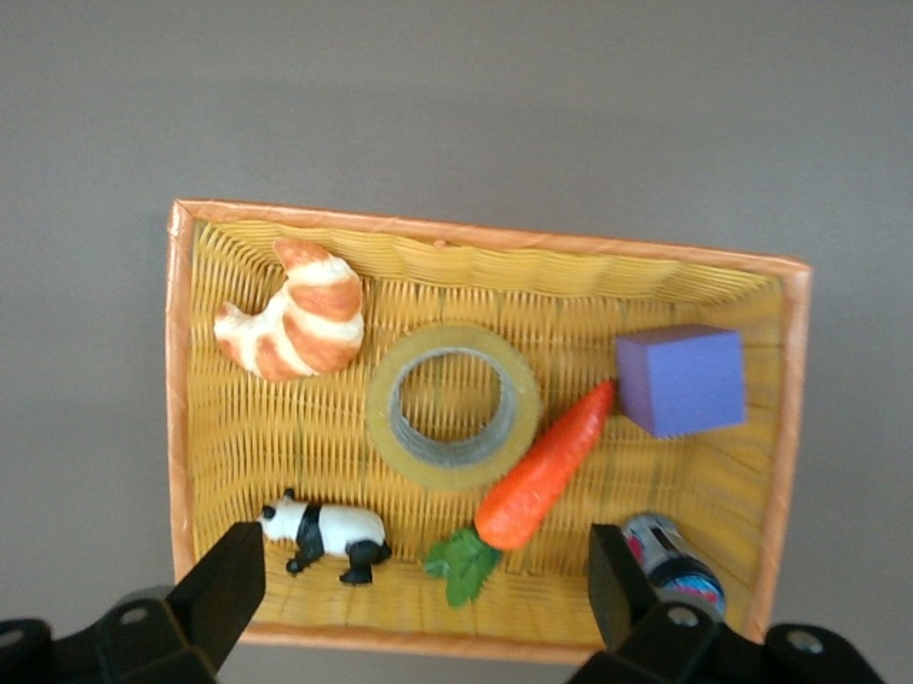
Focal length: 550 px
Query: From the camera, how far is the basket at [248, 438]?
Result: 399 mm.
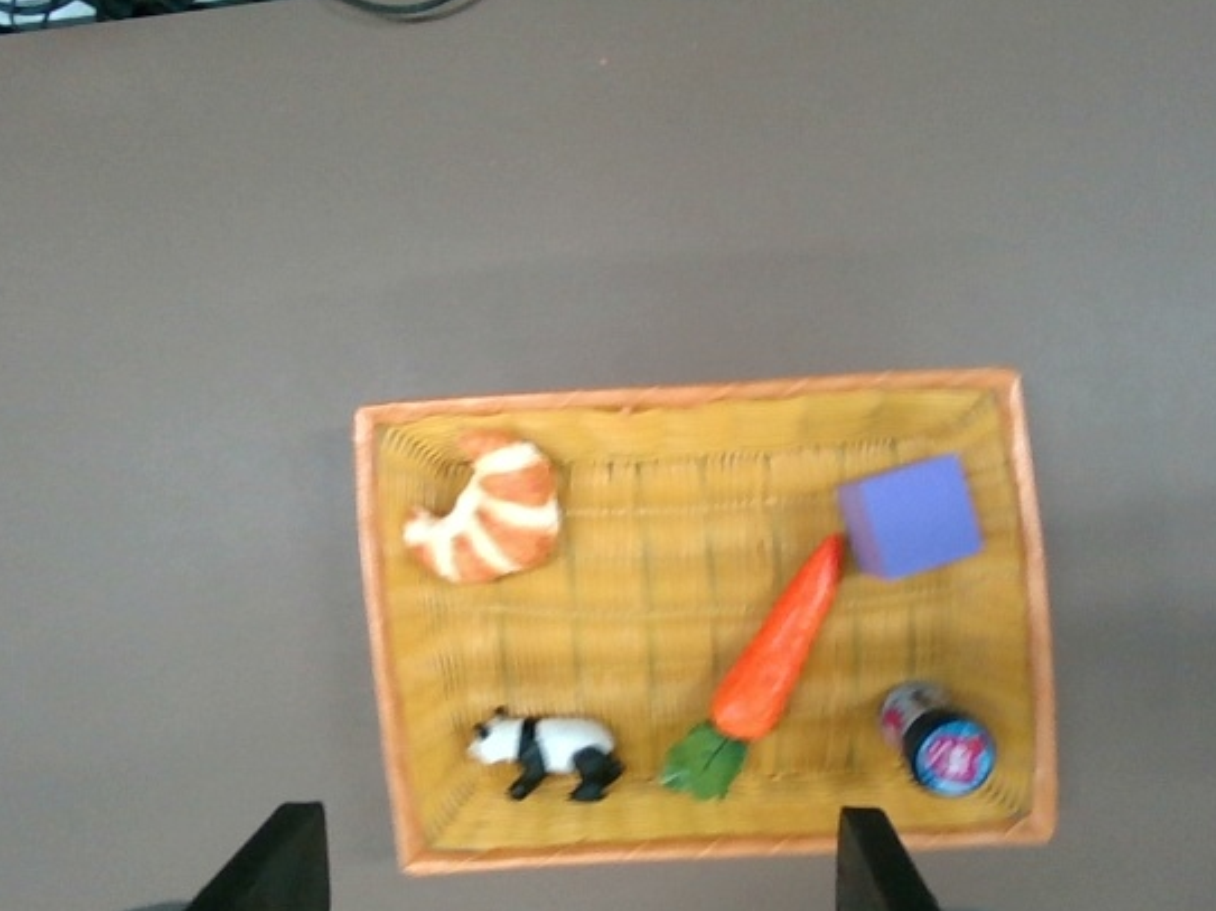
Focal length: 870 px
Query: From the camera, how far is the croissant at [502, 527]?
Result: 526 mm.
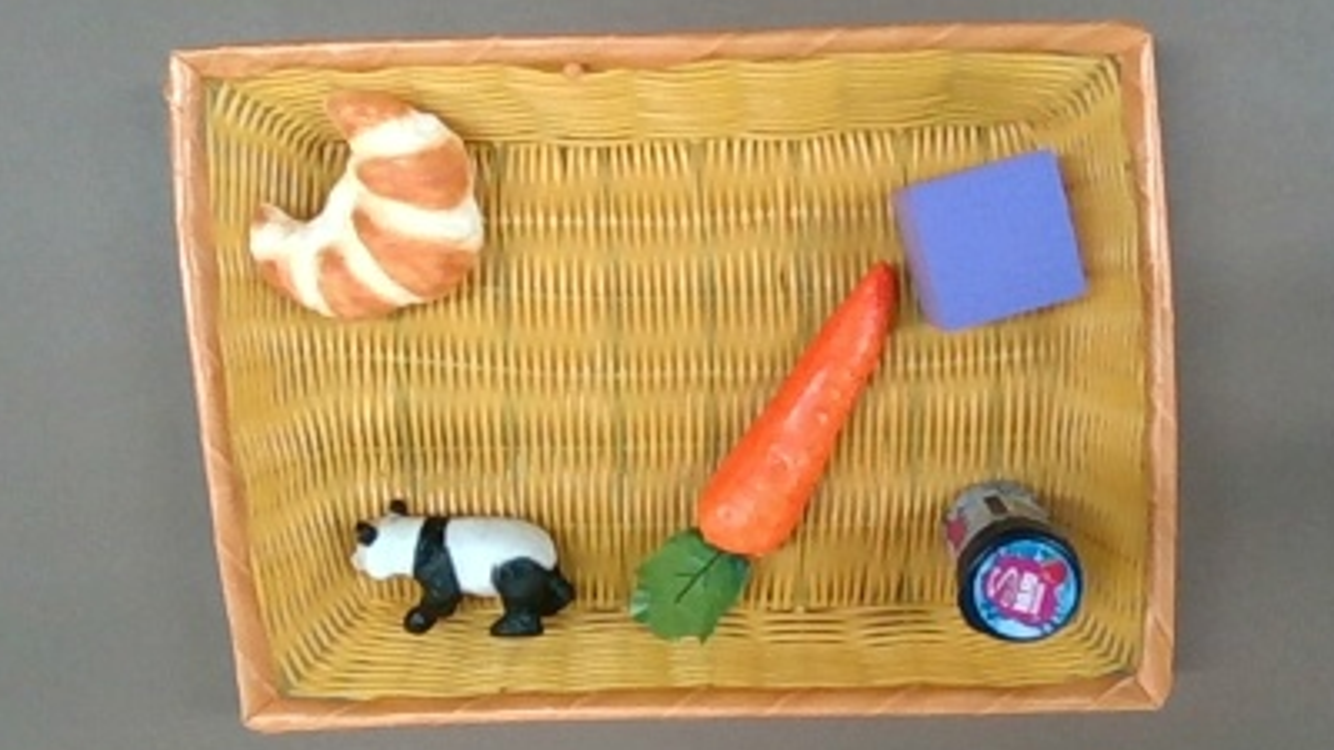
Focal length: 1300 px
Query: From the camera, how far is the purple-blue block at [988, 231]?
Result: 516 mm.
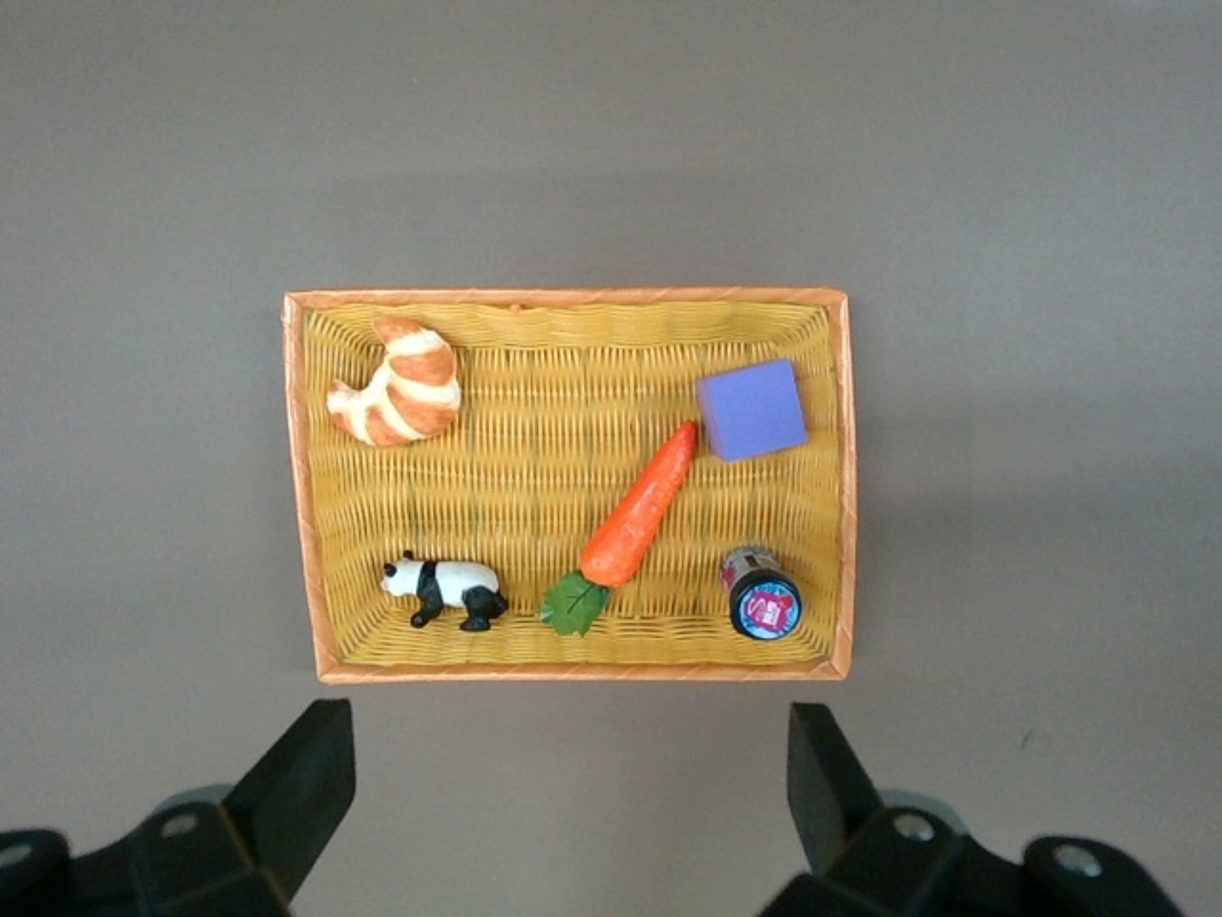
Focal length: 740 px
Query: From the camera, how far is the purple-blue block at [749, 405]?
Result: 515 mm.
